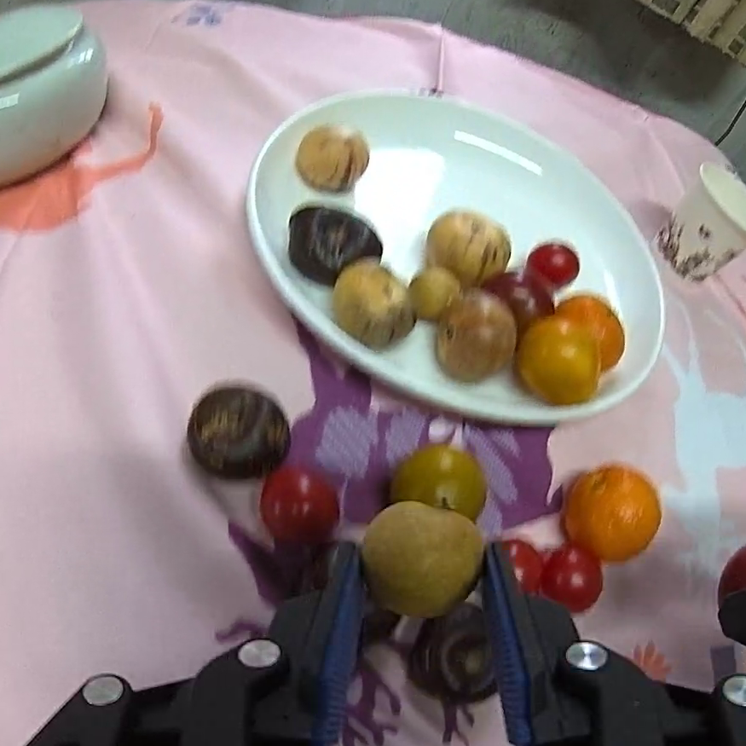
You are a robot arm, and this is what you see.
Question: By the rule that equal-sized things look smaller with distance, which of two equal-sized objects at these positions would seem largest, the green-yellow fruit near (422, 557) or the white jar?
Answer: the green-yellow fruit

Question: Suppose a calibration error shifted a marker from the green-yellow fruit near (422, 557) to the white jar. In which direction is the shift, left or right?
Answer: left

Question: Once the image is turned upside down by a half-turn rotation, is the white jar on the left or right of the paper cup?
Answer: right

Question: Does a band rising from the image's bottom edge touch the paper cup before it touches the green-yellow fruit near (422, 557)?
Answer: no

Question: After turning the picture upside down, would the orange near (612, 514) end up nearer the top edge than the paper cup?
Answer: yes

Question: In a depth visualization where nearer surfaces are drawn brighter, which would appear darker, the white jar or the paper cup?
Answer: the paper cup

